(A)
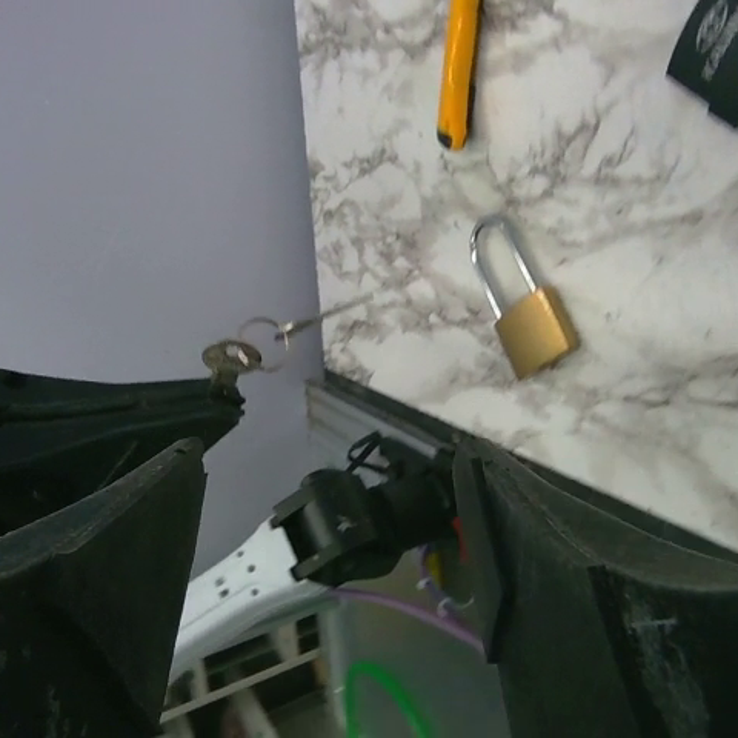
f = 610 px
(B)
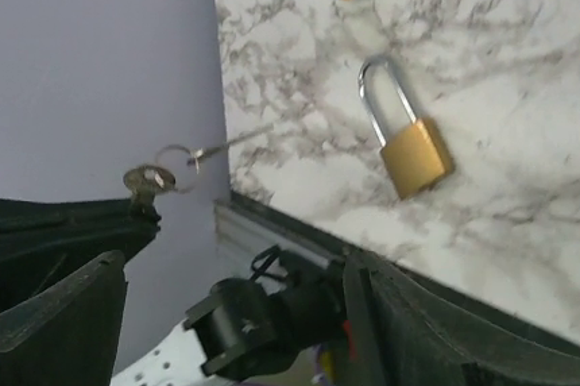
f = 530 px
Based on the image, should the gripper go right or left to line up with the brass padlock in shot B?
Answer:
Right.
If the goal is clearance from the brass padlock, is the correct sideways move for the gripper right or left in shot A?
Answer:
Left.
